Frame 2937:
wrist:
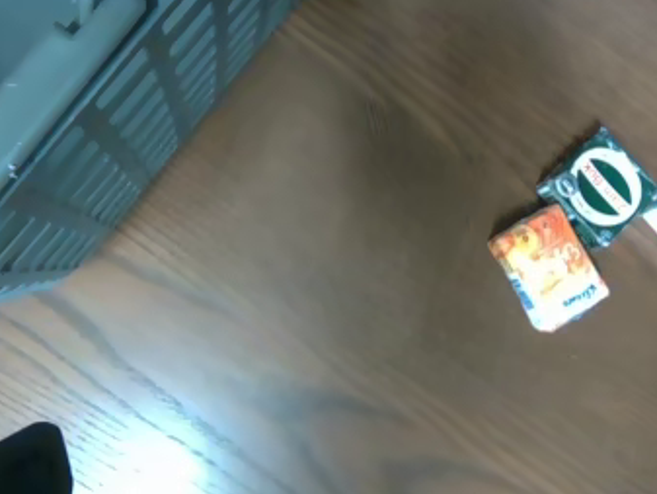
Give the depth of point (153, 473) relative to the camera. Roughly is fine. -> 41 cm
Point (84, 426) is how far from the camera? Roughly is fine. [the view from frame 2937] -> 41 cm
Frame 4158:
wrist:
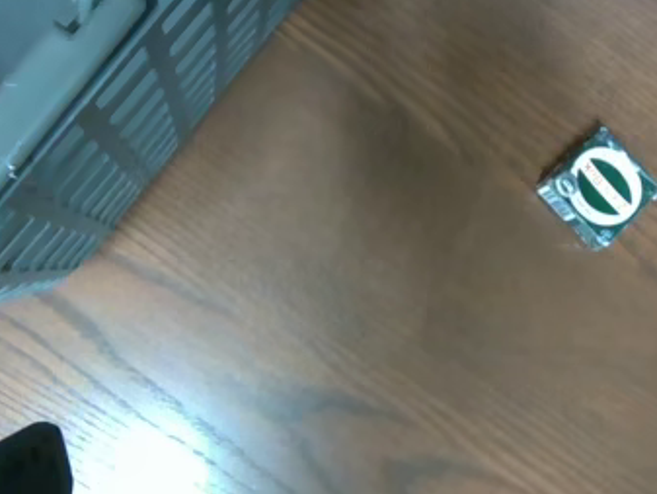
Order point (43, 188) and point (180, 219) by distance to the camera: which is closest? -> Point (43, 188)
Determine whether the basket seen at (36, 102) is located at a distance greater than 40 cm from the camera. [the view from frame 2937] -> No
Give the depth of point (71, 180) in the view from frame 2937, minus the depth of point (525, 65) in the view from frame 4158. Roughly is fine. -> -21 cm
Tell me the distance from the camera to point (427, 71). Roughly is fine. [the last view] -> 47 cm
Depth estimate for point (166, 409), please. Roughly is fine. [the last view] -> 43 cm
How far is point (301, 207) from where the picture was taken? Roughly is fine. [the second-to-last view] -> 44 cm
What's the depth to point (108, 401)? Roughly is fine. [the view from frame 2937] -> 42 cm
